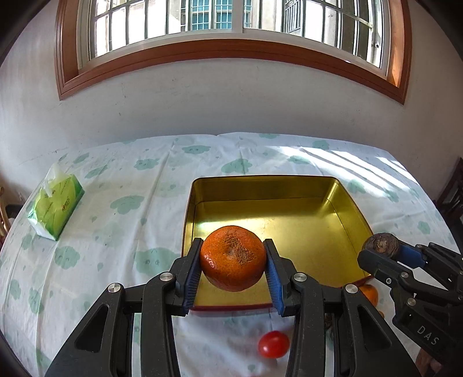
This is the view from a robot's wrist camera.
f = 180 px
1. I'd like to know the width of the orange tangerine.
around 3.8cm
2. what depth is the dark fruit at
around 11.6cm
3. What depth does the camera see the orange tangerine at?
around 9.1cm
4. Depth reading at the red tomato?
around 11.9cm
